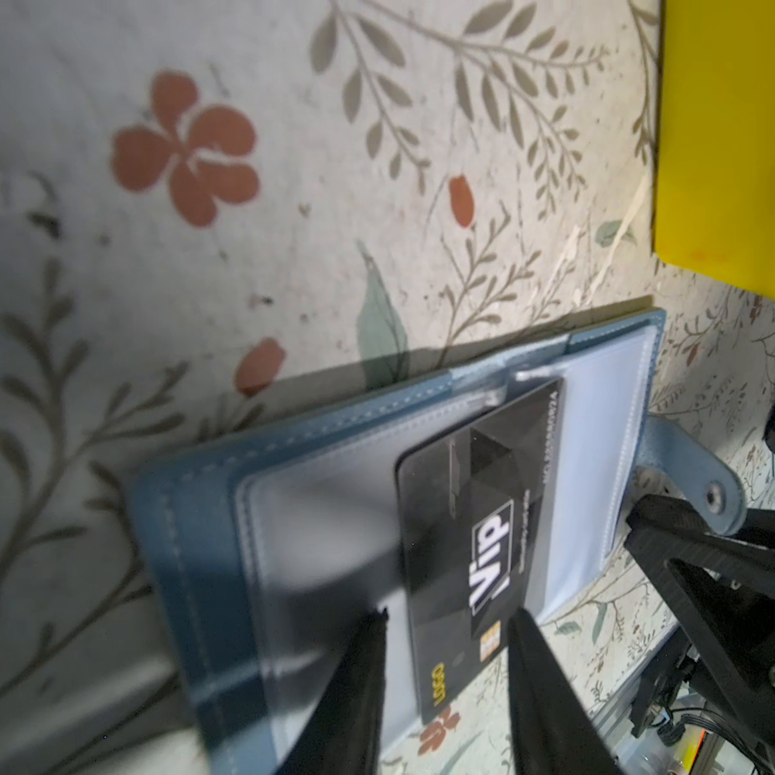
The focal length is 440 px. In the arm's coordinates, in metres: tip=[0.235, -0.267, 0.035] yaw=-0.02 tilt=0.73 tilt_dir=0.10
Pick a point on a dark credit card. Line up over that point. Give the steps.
Dark credit card: pixel (471, 482)
Where the gripper would land: (420, 611)
Gap right in the image ≈ 0.016 m
Gap up in the image ≈ 0.025 m
Image right, in the arm's axes = (cos(yaw), sin(yaw)) = (cos(-0.02), sin(-0.02)) = (1.000, -0.020)
Image up, in the arm's axes = (-sin(yaw), cos(yaw)) = (0.020, 1.000)
Move = gap right × image right + gap up × image up = 0.016 × (1.000, -0.020) + 0.025 × (0.020, 1.000) = (0.017, 0.025) m
Target = tip + move = (0.235, -0.267) + (0.017, 0.025) = (0.252, -0.242) m
Distance to move = √(0.017² + 0.025²) = 0.030 m
Lined up before the move (within 0.02 m)? 0.030 ≥ 0.02, so no
